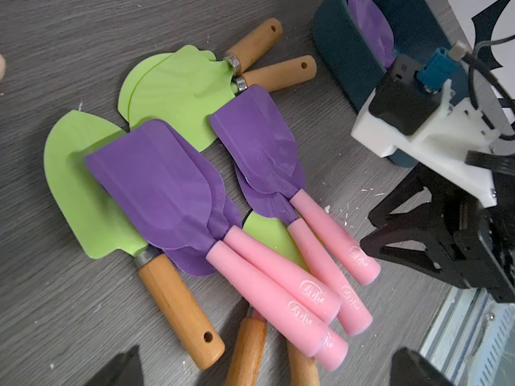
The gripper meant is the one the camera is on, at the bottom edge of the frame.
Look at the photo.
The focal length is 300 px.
### sideways and vertical correction to aim the gripper at the green blades at (81, 182)?
left: 11.9 centimeters, then up: 0.6 centimeters

### Am I, at my fingertips, closer than 6 centimeters to the wooden handles at (180, 313)? Return a boolean.
false

### Quick check: fingertips to the green blades at (81, 182), along the approach axis, how far?
around 12.2 centimeters

